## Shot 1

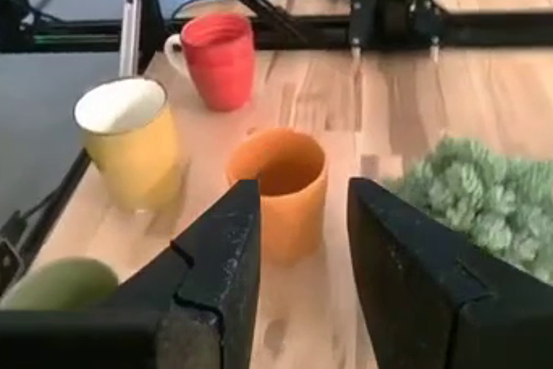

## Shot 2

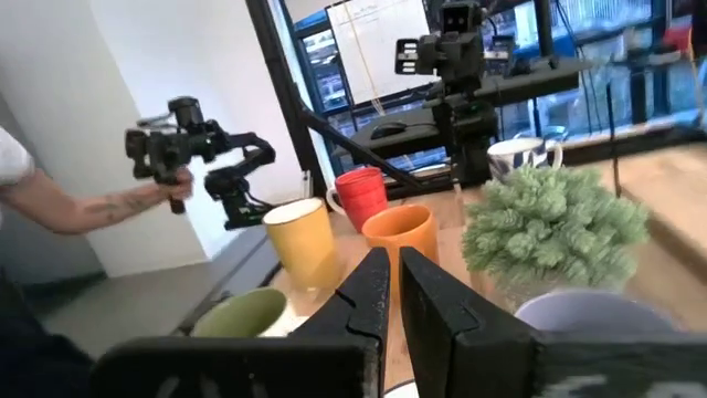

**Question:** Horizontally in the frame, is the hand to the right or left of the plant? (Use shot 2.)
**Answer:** left

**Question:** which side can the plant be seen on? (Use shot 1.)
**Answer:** right

